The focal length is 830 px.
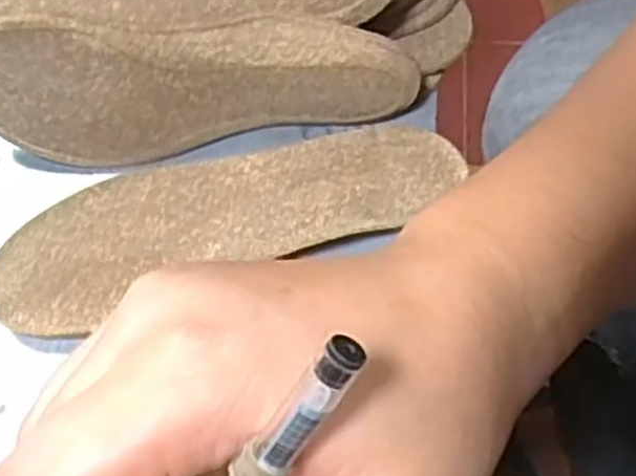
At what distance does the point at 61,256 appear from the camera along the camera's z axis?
413 millimetres

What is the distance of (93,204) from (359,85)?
15.2cm

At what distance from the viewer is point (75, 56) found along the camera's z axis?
40.4 centimetres

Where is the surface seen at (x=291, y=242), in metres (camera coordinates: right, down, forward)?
(-0.013, 0.002, 0.399)

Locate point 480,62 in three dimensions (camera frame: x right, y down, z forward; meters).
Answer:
(0.211, -0.229, 1.082)

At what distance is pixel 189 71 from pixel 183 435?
0.902 ft

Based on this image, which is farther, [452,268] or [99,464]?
[452,268]

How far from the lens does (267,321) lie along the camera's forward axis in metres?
0.189

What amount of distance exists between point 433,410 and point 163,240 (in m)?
0.252

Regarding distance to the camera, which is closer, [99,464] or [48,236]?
[99,464]

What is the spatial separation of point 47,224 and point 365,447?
0.928 ft

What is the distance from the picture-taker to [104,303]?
401 millimetres

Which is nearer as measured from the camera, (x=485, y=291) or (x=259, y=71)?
(x=485, y=291)

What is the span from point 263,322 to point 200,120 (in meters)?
0.267

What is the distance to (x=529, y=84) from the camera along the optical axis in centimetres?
40.2

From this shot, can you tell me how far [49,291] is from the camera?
0.401 m

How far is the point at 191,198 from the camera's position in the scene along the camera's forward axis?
433mm

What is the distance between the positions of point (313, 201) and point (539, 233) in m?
0.196

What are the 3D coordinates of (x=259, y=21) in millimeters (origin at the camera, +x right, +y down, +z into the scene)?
(-29, -109, 412)

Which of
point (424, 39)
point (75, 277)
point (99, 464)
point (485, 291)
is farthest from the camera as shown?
point (424, 39)

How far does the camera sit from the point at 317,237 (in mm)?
396

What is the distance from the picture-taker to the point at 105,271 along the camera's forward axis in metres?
0.409

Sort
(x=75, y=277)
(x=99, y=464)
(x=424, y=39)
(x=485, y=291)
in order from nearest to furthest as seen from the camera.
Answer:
(x=99, y=464), (x=485, y=291), (x=75, y=277), (x=424, y=39)
